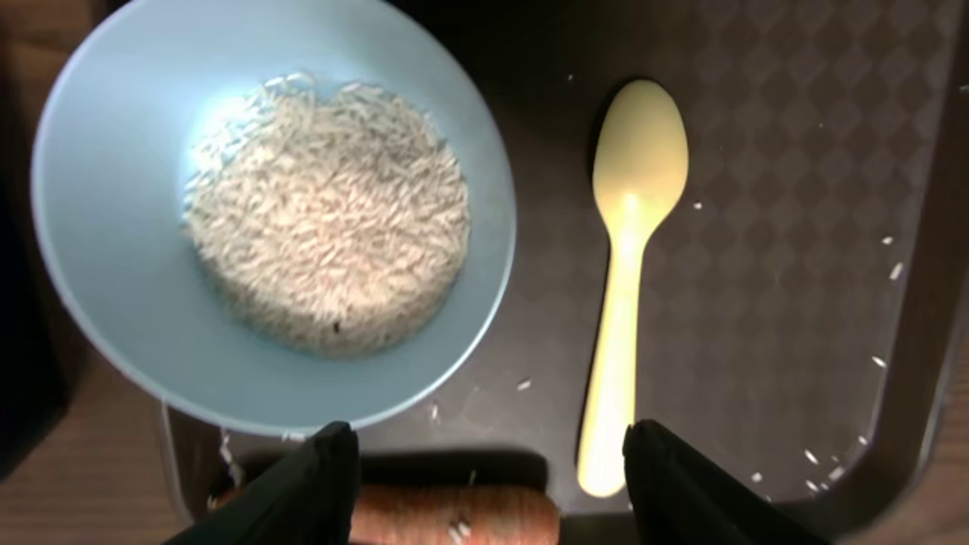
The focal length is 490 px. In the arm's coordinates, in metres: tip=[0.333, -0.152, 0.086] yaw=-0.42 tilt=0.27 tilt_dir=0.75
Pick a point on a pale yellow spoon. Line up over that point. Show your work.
Pale yellow spoon: pixel (641, 152)
Going straight down, the gripper lands at: (467, 360)
Offset right in the picture ≈ 0.062 m
Offset up in the picture ≈ 0.060 m
Picture right, in the arm's axes = (cos(yaw), sin(yaw)) = (cos(-0.42), sin(-0.42)) = (0.913, -0.408)
Picture up, in the arm's axes = (-sin(yaw), cos(yaw)) = (0.408, 0.913)
Move = offset right × picture right + offset up × picture up = 0.062 × (0.913, -0.408) + 0.060 × (0.408, 0.913) = (0.081, 0.029) m
Target = tip + move = (0.333, -0.152) + (0.081, 0.029) = (0.414, -0.123) m
Distance to move = √(0.081² + 0.029²) = 0.086 m
Already lined up (within 0.02 m)? 0.086 ≥ 0.02, so no
